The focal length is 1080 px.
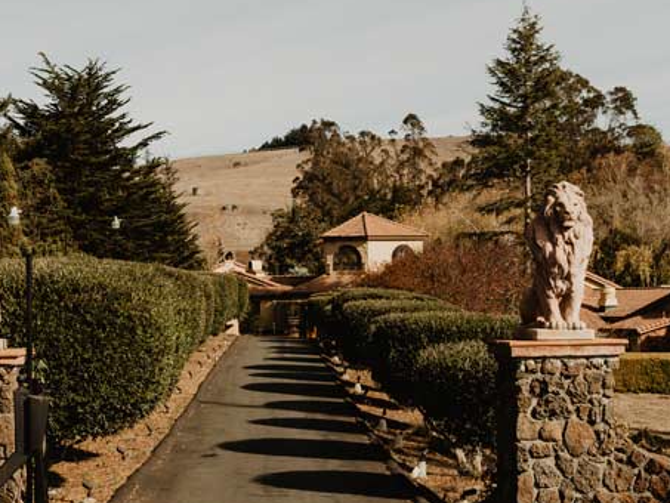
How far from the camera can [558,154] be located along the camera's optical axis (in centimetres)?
6257

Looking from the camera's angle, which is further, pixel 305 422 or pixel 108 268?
pixel 305 422

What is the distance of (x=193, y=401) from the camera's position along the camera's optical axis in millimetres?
29167

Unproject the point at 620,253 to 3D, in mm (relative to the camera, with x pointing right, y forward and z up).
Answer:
(18758, 70603, -167)

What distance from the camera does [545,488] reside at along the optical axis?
1107cm

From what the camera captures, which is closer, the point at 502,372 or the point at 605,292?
the point at 502,372

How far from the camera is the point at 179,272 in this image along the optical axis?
36981 mm

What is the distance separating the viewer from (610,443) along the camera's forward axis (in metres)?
11.2

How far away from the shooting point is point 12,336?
1668 cm

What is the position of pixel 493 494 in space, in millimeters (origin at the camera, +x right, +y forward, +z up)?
(1812, 12162, -2785)

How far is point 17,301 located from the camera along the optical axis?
16691 mm

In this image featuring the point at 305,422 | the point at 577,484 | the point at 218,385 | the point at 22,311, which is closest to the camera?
the point at 577,484

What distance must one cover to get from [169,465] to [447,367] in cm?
529

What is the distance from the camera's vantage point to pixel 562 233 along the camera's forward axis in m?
11.4

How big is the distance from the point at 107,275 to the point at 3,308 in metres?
1.68

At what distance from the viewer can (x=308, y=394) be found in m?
31.8

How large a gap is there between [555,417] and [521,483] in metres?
0.77

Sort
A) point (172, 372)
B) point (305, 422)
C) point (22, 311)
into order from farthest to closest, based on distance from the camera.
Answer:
point (305, 422) > point (172, 372) > point (22, 311)

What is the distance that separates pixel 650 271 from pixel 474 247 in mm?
20375

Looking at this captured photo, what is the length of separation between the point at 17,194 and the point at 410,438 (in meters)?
30.7

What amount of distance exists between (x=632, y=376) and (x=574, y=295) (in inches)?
1242

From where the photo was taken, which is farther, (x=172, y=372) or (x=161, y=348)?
(x=172, y=372)

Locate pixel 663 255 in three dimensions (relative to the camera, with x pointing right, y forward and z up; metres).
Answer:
(22.42, 73.31, -0.27)
